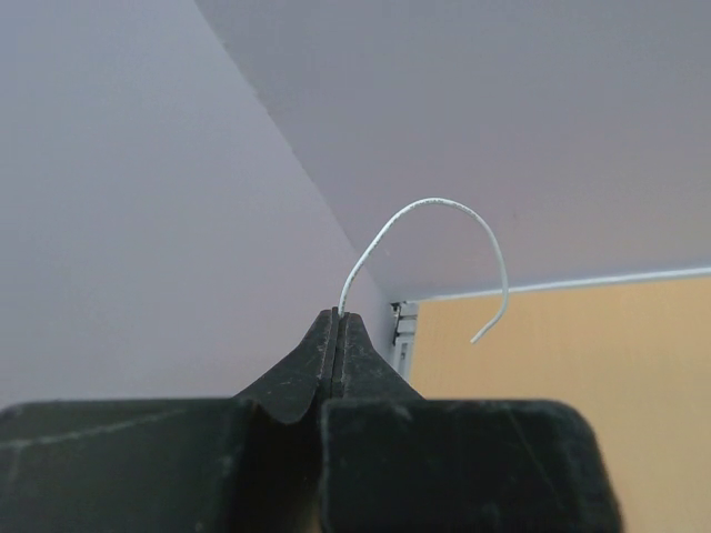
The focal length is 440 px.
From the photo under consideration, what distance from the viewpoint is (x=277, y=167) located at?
46.0 centimetres

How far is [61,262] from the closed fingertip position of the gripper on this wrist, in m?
0.196

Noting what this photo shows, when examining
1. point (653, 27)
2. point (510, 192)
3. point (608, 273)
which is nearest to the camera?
point (653, 27)

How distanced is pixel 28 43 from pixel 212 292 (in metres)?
0.195

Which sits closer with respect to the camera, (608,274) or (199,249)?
(199,249)

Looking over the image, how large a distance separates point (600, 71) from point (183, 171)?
0.352 m

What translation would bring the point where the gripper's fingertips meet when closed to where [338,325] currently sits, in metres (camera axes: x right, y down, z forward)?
(0.000, -0.001, -0.021)

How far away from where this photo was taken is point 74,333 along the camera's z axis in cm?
25.2

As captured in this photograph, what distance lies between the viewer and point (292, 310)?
45.2 cm

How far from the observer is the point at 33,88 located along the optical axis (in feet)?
0.818

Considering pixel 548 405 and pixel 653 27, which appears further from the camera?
pixel 653 27

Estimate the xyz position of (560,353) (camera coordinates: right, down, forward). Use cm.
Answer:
(23.8, 9.5, 50.9)

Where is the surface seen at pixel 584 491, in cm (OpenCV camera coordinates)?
(1.6, 1.5, 3.0)

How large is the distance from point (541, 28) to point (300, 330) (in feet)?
1.146

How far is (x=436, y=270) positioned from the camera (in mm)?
610

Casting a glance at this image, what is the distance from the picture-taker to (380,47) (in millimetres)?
384

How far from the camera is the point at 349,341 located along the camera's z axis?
0.113 metres

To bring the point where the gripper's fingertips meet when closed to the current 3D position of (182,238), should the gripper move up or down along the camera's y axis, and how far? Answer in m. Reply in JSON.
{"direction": "up", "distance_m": 0.043}

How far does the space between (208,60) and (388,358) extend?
43.2 centimetres

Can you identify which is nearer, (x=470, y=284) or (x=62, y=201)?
(x=62, y=201)

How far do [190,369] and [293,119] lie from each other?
27.9 cm

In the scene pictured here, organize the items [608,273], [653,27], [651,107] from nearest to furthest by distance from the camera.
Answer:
[653,27] → [651,107] → [608,273]

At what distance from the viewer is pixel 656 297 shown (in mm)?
505

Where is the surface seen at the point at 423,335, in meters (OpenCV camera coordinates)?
(0.090, 0.088, 0.604)

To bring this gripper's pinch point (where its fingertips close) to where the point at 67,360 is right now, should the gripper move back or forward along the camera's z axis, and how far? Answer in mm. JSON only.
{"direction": "forward", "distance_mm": 97}

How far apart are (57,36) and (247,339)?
0.252m

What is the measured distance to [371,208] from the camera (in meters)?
0.543
